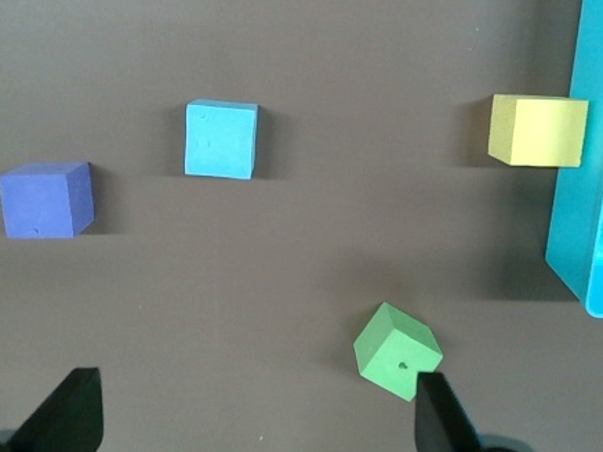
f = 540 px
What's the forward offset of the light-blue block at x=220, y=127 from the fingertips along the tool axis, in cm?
31.7 cm in the pointing direction.

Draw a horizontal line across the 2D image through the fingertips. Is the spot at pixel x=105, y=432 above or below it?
The spot at pixel x=105, y=432 appears below the fingertips in the 2D image.

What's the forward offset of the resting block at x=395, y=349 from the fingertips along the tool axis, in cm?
34.1 cm in the pointing direction.

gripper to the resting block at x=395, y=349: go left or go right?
Right for the resting block at x=395, y=349.

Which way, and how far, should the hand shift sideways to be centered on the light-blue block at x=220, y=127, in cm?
Should be 5.5 cm to the left.

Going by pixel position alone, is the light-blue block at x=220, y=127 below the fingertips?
No.

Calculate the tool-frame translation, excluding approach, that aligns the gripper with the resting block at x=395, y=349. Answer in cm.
You'd move 10.8 cm to the right and 13.7 cm down.

